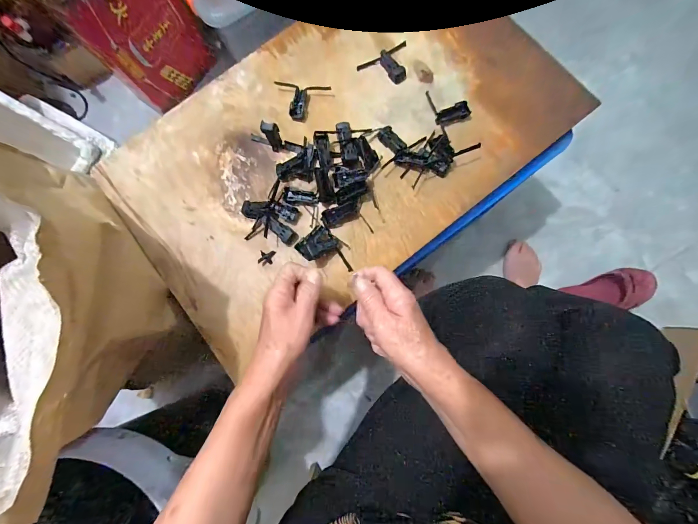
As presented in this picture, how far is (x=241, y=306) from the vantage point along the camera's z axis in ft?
1.392

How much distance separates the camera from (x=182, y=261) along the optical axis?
435 millimetres

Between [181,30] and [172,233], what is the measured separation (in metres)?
0.569

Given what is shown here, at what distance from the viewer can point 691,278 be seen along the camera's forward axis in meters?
0.715

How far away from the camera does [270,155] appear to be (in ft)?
1.496

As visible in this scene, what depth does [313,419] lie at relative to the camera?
68.9 centimetres

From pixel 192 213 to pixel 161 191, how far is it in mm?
60

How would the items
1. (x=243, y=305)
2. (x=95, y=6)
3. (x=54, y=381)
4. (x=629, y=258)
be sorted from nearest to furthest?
(x=54, y=381)
(x=243, y=305)
(x=95, y=6)
(x=629, y=258)

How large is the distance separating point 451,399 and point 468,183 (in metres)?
0.303

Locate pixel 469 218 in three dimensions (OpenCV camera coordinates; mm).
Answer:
(173, -62, 445)

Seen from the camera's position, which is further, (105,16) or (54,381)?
(105,16)

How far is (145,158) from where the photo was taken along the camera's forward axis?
18.14 inches

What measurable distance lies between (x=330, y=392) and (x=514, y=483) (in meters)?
0.492

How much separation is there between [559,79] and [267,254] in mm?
485

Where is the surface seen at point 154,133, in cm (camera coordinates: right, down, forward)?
(-29.1, -19.3, 46.6)

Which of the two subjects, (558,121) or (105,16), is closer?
(558,121)

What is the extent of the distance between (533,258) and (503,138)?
0.370 meters

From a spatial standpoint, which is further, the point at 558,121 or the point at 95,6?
the point at 95,6

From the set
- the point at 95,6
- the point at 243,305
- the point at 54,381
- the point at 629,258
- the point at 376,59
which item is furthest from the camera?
the point at 629,258

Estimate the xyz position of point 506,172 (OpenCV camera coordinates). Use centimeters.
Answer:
(22.5, -12.7, 44.3)

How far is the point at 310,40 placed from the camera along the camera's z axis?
0.479m

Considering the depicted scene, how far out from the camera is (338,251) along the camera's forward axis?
431mm

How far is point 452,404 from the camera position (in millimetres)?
261
